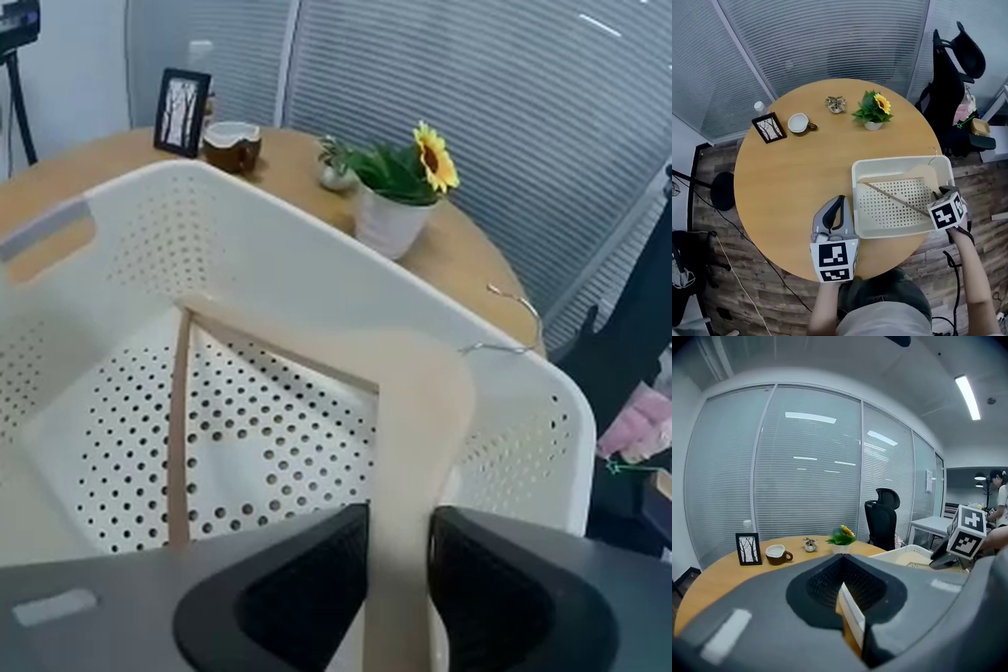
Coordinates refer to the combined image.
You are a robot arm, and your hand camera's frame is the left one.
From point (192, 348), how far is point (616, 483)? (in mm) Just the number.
896

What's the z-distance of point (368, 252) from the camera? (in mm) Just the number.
193

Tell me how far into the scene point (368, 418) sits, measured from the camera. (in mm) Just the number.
272

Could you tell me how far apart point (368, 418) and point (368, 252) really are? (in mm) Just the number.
147

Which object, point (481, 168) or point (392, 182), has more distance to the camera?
point (481, 168)

